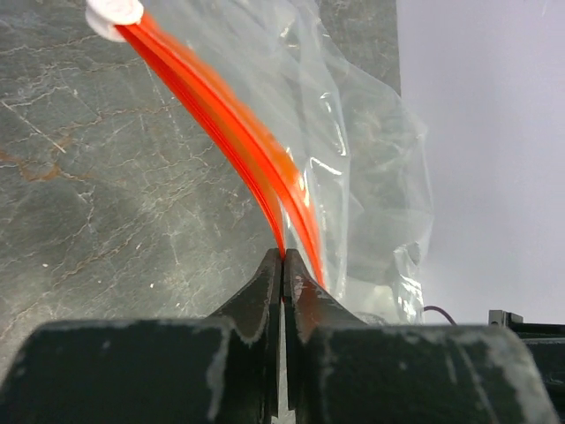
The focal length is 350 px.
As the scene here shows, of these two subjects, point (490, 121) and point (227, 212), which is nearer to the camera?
point (227, 212)

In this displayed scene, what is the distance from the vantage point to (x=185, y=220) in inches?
9.31

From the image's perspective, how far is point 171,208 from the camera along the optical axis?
227 millimetres

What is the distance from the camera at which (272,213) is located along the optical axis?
4.71 inches

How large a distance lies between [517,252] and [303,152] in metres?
0.52

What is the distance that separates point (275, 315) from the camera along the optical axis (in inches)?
3.36

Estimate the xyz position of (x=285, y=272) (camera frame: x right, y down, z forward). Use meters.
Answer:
(-0.001, 0.021, 0.117)

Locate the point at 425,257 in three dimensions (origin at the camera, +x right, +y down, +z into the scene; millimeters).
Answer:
(293, 98, 734)

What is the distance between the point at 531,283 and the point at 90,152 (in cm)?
74.0

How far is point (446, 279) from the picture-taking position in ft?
2.38

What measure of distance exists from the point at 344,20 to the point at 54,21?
36.6cm

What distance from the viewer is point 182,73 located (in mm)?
103

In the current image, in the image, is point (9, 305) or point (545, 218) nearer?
point (9, 305)

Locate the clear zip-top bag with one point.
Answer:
[371,177]

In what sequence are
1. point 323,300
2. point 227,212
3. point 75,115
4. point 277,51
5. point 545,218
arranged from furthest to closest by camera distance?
point 545,218, point 277,51, point 227,212, point 75,115, point 323,300

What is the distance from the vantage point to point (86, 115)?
181 mm

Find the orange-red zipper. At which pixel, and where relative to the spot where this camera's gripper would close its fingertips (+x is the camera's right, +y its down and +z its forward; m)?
[222,116], offset (-0.018, -0.048, -0.044)

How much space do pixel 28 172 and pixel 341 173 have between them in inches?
12.22

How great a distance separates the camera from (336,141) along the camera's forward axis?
0.40 metres
